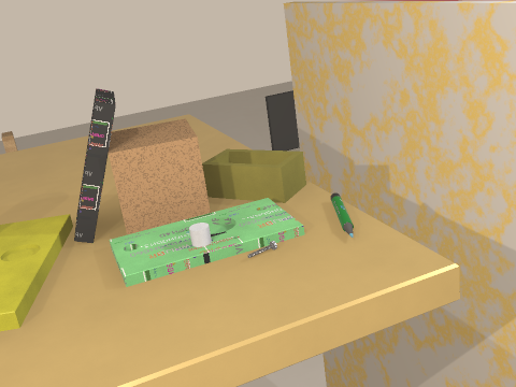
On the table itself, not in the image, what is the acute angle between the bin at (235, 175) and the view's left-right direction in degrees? approx. 29 deg
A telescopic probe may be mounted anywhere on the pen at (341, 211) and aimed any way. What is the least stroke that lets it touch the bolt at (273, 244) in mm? approx. 56 millimeters
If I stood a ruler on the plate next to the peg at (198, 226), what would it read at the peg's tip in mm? approx. 14 millimeters
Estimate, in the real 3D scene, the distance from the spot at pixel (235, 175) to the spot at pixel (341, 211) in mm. approx. 121 millimeters
